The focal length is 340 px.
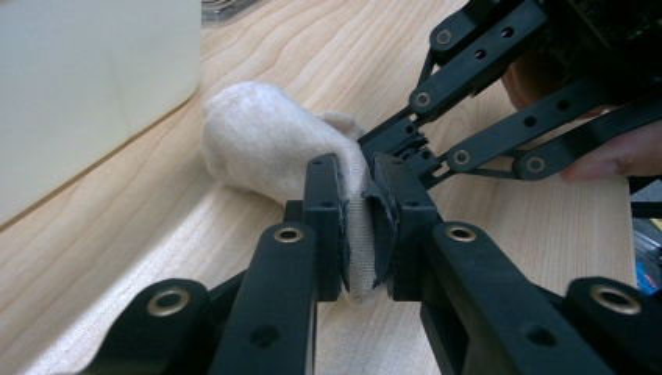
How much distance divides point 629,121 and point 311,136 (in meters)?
0.097

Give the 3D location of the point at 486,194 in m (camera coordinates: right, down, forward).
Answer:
(0.083, 0.004, 0.182)

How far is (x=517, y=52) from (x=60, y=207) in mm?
179

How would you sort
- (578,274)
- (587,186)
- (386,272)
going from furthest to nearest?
(587,186) → (578,274) → (386,272)

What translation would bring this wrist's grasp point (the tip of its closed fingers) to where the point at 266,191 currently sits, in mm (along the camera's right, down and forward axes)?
(-33, -1, 8)

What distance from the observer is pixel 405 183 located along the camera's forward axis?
8.6cm

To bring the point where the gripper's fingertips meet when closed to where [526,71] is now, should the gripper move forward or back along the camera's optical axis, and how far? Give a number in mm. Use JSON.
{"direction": "forward", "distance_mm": 22}

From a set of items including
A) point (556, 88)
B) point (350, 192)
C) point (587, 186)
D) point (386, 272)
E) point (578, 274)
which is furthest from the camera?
point (587, 186)

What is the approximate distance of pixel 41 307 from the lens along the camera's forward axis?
10.6 cm

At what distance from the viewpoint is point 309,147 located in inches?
4.34

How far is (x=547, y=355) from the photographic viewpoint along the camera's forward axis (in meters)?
0.043

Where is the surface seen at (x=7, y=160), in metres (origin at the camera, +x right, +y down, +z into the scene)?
(-0.096, -0.008, 0.100)

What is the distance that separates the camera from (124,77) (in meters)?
0.121

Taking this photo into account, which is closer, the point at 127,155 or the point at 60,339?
the point at 60,339

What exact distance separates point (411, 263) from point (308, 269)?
2.8 centimetres

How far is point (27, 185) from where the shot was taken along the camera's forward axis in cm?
11.1

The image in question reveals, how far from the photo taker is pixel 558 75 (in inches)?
4.91

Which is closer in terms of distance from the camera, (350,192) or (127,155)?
(350,192)

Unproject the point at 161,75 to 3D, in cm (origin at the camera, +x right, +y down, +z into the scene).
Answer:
(-6.9, -4.6, 13.8)

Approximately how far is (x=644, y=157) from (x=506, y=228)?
7.6cm

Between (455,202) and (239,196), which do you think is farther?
(455,202)

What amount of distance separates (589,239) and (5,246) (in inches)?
10.16

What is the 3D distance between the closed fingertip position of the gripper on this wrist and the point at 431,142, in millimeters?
100

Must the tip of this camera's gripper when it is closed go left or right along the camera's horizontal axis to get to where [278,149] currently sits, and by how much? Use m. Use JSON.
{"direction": "left", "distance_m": 0.027}

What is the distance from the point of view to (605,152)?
0.107 meters

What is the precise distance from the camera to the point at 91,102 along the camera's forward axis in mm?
114

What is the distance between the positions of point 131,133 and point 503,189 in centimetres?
18.7
